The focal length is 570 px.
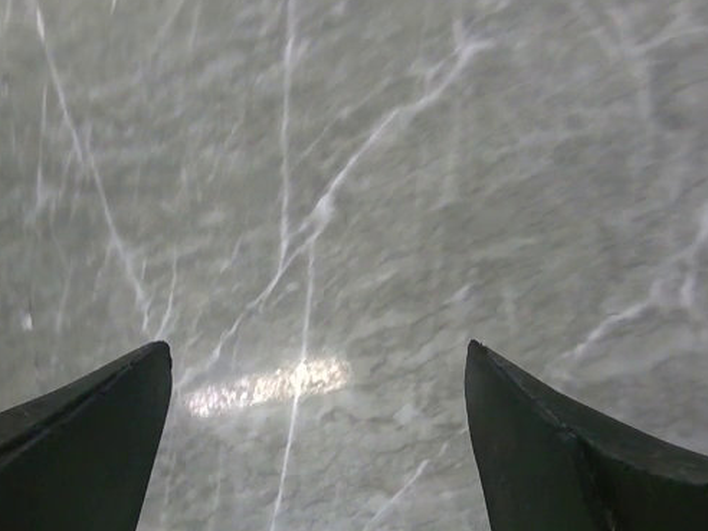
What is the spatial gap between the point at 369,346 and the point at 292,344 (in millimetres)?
49

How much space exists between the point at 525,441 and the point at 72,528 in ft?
0.261

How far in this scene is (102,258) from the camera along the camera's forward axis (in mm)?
397

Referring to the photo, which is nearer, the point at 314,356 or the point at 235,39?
the point at 314,356

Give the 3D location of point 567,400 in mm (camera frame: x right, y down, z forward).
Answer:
(38, 24, 102)

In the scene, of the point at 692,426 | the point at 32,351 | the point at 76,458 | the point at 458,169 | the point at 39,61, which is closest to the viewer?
the point at 76,458

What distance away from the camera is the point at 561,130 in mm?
349

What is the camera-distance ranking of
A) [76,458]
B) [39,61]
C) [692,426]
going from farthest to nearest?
[39,61] → [692,426] → [76,458]

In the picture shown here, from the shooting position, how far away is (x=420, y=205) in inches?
14.05

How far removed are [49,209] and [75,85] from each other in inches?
3.92

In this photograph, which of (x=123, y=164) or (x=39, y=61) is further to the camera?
(x=39, y=61)

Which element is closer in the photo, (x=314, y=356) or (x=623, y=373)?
(x=623, y=373)

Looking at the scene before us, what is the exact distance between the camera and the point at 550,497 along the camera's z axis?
0.088 m

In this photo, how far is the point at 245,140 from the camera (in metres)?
0.392

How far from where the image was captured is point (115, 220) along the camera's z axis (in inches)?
15.78

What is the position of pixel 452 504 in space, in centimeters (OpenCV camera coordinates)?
(5.6, 13.5, 31.6)

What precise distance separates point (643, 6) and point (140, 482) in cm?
38.2

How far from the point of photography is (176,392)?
365mm

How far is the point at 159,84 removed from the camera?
41.7 centimetres

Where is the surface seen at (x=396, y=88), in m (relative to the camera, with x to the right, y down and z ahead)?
(0.028, -0.116, 0.377)

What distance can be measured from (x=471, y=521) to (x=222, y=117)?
12.08 inches

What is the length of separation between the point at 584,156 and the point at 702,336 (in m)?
0.120

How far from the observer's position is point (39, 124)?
1.422ft
